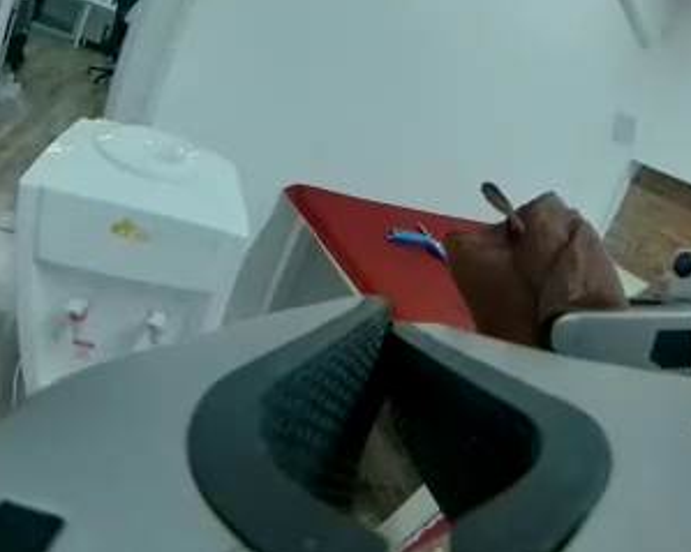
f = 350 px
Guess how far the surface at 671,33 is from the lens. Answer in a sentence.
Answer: It's roughly 4.2 feet from the lens.
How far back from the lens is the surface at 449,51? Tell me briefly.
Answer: 2.9 feet, roughly.
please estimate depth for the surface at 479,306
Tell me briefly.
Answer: Maybe 0.6 feet.
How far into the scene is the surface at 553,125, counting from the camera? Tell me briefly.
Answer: Looks like 4.4 feet.
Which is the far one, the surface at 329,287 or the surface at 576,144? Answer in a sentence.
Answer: The surface at 576,144 is farther.
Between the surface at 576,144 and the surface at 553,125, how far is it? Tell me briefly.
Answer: About 1.1 feet apart.
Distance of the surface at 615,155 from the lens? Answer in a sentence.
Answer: Its depth is about 5.6 feet.
